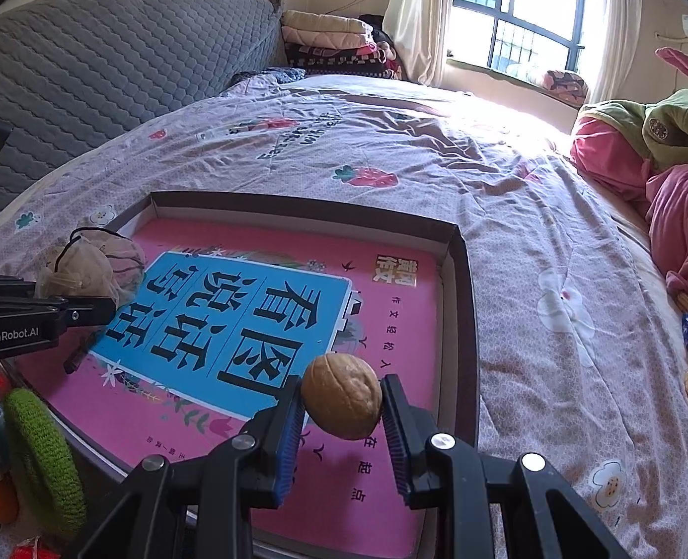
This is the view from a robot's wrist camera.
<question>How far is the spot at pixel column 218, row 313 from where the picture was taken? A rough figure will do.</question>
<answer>7 in</answer>
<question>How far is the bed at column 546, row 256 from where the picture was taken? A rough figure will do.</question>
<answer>10 in</answer>
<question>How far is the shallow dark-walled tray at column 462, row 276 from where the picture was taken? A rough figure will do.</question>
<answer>7 in</answer>
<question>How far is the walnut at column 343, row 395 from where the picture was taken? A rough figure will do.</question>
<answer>4 in</answer>
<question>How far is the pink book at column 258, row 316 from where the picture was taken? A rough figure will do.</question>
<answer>7 in</answer>
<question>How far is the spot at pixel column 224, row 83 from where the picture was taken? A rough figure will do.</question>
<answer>39 in</answer>
